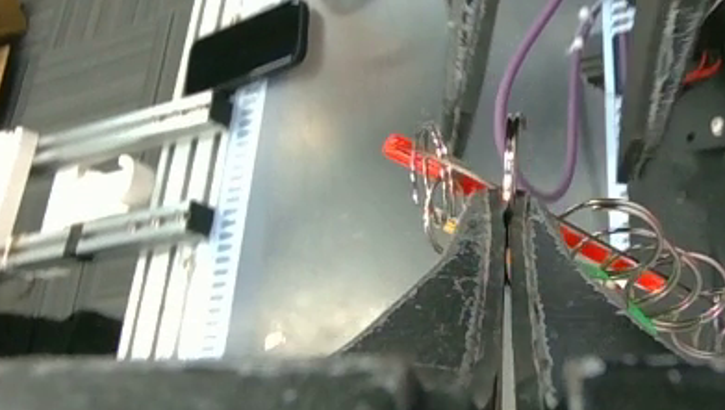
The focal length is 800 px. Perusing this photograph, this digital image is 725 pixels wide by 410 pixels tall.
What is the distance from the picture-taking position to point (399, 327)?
0.088 m

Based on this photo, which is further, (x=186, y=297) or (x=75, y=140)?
(x=75, y=140)

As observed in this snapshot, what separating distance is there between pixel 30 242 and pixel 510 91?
51.8 cm

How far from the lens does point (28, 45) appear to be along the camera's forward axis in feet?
9.068

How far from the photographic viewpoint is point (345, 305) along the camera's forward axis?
2.125 feet

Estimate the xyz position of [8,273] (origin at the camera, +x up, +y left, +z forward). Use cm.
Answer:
(-6.4, 34.5, 89.2)

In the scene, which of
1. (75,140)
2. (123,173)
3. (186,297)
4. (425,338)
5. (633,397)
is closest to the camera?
(633,397)

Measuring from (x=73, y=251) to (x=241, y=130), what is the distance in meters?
0.197

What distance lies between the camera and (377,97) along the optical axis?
27.53 inches

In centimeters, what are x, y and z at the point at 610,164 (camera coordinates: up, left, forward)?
(2.8, -17.6, 54.7)

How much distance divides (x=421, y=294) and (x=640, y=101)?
0.056 m

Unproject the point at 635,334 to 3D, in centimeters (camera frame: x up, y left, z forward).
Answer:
(-1.4, -2.9, 8.2)

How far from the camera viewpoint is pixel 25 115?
2.614 metres

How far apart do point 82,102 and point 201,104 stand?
178.5cm

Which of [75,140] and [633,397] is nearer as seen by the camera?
[633,397]

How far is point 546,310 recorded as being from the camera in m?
0.090

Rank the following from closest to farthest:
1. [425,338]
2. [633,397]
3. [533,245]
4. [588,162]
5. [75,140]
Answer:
[633,397] < [425,338] < [533,245] < [588,162] < [75,140]

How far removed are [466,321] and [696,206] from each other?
1.513ft

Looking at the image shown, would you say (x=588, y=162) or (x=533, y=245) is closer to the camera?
(x=533, y=245)

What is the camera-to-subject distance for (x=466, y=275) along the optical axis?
10.3cm

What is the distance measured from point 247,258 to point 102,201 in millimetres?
216

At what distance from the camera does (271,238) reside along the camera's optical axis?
71.8 centimetres

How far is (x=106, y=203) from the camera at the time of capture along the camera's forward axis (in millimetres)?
858
